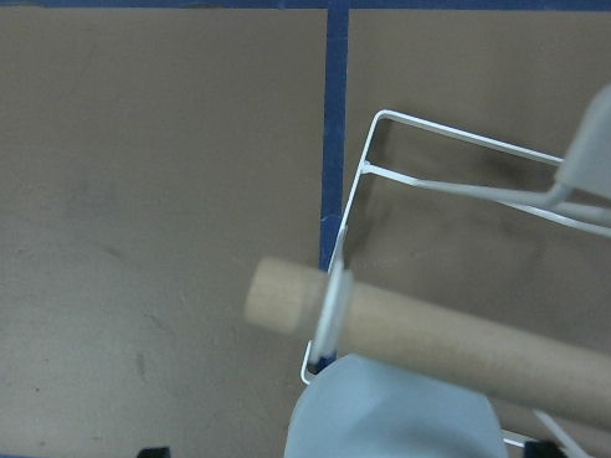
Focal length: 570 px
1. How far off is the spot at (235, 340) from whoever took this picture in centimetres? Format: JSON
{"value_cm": 28.4}
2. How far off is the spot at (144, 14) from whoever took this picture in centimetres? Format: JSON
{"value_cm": 28.3}
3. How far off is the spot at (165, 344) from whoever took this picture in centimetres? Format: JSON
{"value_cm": 28.7}
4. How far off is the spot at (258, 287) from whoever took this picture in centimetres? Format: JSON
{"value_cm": 10.6}
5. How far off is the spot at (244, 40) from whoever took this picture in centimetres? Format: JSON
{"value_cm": 27.9}
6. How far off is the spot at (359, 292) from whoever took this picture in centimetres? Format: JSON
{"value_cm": 10.6}
